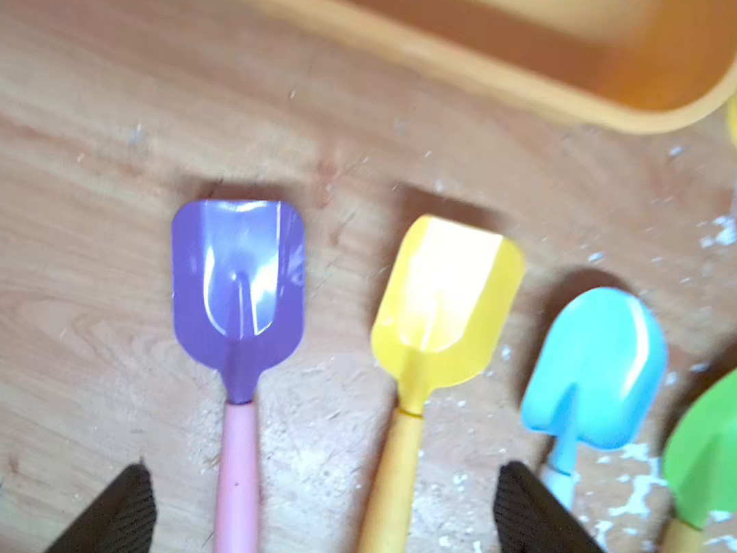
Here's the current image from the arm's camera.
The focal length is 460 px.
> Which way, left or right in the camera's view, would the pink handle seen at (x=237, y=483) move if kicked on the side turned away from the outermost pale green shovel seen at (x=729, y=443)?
right
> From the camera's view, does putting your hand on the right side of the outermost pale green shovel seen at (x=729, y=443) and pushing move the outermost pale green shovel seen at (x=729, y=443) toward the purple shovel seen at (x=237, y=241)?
yes
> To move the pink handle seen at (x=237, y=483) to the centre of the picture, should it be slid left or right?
right
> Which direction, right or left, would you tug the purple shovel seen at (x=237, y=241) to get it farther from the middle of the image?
left
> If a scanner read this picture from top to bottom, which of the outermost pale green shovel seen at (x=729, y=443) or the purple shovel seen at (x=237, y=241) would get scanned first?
the purple shovel
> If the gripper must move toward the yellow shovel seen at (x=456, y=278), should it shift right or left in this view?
right
